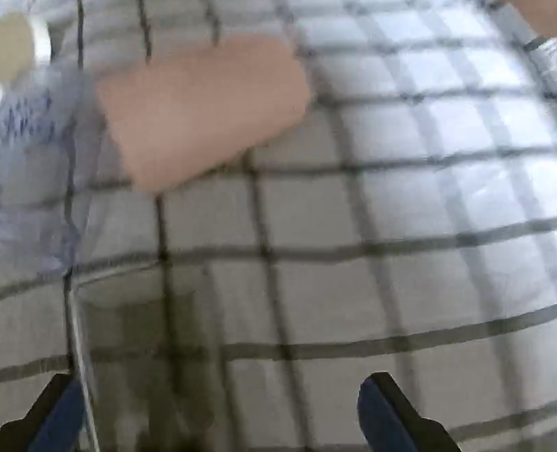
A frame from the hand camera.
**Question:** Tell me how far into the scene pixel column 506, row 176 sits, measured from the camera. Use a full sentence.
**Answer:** Pixel column 506, row 176 appears at a camera distance of 0.238 m.

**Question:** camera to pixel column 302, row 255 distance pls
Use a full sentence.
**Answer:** The camera is separated from pixel column 302, row 255 by 0.210 m.

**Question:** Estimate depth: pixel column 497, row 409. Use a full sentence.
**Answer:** The camera is separated from pixel column 497, row 409 by 0.180 m.

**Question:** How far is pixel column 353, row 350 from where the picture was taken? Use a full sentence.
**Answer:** Looking through the camera, pixel column 353, row 350 is about 0.190 m away.

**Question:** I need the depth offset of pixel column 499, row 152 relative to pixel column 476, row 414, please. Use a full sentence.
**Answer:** Along the optical axis, pixel column 499, row 152 is offset behind pixel column 476, row 414 by 0.067 m.

